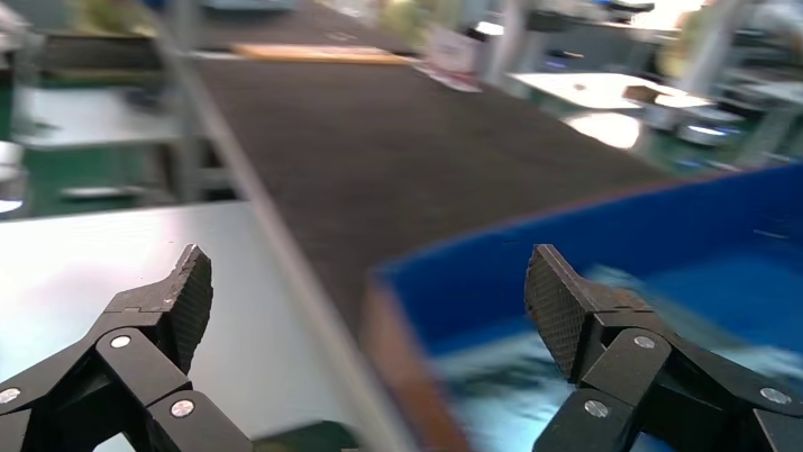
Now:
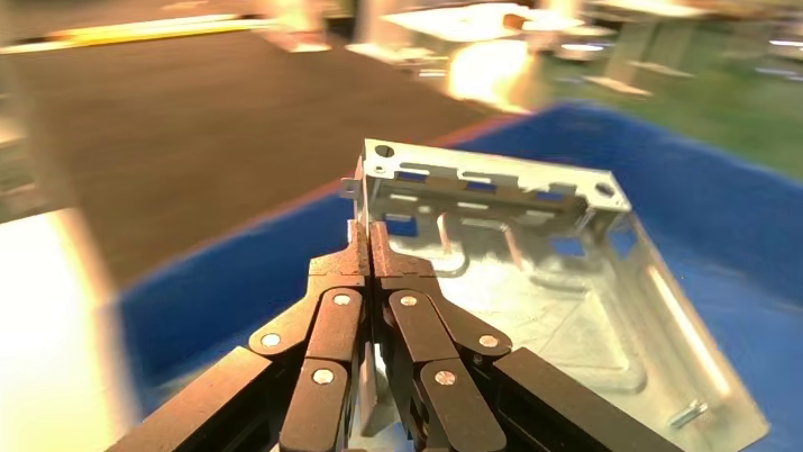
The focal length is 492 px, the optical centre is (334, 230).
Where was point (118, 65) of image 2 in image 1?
[290, 80]
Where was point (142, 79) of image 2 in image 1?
[313, 94]
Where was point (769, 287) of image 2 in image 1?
out of view
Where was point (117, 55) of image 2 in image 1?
[287, 71]
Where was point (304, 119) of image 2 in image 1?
[474, 151]
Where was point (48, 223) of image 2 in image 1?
[201, 212]
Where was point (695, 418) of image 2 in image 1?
out of view
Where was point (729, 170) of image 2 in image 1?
out of view
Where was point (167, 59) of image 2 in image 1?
[332, 80]
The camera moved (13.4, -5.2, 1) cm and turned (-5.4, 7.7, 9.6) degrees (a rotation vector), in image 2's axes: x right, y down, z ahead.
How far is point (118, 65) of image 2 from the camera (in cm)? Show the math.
In image 1: (290, 80)
Lens distortion: small
Without the rotation = (290, 80) rotated by (5.4, -7.7, -9.6) degrees = (190, 39)
Disparity in x = 190 - 118 = 72 px
Pixels from centre = 190 - 334 = -144 px
Depth = (focal length * move right - pixels from centre * move ahead) / disparity = (492 * 13.4 - (-144) * 1) / 72 = (6592.8 - (-144)) / 72 = 6736.8 / 72 = 93.6 cm
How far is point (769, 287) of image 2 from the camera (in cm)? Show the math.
In image 1: out of view, so can't triangulate
Depth ≈ 39.4 cm
